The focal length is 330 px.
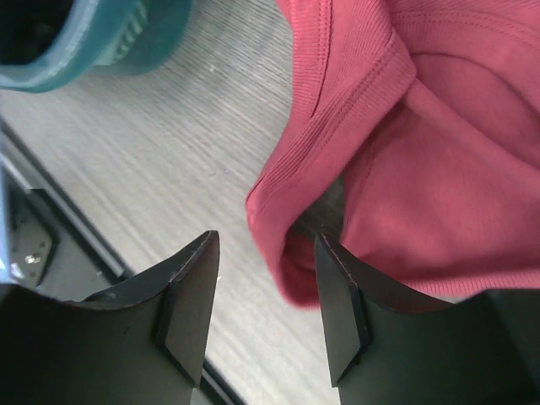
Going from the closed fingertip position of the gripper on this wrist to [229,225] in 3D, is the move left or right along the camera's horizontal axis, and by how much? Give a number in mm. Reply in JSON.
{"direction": "left", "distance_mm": 25}

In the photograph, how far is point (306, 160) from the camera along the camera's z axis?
0.160 meters

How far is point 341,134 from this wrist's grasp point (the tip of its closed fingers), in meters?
0.061

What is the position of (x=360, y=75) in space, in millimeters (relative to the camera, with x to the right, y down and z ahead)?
(39, -56, 144)

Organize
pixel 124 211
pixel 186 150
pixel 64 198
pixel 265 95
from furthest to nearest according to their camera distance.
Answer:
1. pixel 64 198
2. pixel 124 211
3. pixel 186 150
4. pixel 265 95

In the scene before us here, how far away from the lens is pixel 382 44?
139 millimetres

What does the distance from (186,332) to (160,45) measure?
21.2cm

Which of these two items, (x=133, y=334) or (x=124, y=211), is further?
(x=124, y=211)

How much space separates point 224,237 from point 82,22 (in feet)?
0.467

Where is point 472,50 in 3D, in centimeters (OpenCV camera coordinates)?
(8.9, -6.7, 14.4)

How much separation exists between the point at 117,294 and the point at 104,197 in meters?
0.237

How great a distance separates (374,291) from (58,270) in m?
0.344

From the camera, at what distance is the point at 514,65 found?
0.447 feet

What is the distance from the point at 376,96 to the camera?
14.6 cm

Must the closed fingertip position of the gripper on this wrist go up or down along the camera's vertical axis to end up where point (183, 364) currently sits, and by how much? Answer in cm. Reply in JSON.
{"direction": "down", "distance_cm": 2.7}

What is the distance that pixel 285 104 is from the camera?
197 millimetres

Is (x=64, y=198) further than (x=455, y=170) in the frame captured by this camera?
Yes

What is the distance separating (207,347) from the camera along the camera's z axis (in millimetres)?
241

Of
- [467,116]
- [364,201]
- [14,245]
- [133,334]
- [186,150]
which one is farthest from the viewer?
[14,245]

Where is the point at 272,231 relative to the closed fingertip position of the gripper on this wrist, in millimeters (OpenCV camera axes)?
(3, -3, 22)

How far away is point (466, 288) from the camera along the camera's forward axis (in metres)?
0.146

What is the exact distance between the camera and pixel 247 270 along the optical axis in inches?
8.62

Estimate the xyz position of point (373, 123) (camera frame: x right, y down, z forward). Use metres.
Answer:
(0.047, -0.036, 0.151)

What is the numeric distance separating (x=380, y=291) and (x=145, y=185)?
0.220 metres

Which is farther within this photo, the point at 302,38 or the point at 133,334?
the point at 302,38

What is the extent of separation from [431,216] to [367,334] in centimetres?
10.5

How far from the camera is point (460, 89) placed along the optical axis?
147 millimetres
